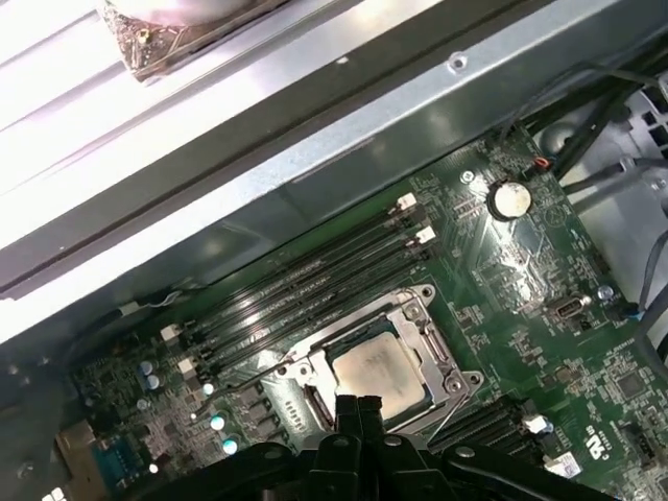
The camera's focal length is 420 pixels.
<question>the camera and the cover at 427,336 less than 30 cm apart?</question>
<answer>Yes.</answer>
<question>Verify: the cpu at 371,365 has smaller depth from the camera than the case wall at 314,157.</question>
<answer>No.</answer>
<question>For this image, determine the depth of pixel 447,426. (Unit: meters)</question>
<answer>0.231 m.</answer>
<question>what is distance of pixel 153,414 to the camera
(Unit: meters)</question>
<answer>0.241 m.</answer>
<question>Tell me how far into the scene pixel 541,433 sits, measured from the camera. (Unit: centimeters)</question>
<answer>21.6 cm.</answer>
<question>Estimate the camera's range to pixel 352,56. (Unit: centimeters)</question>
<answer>9.0 cm.</answer>
